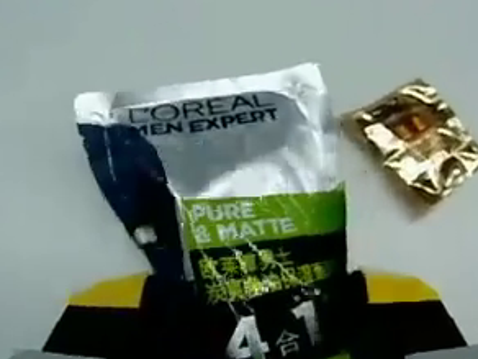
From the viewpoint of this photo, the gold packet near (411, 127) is 16cm away.
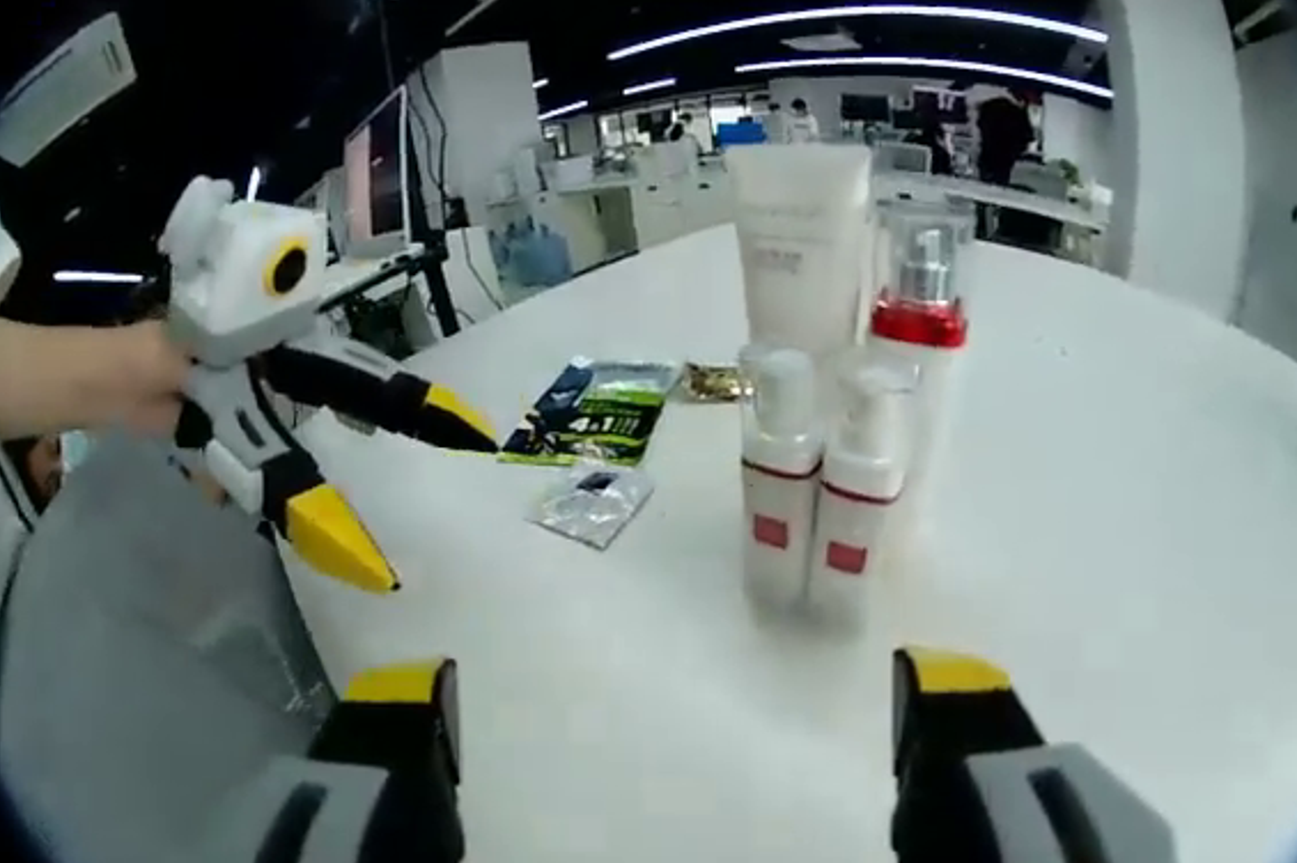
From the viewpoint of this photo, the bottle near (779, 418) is 15cm away.
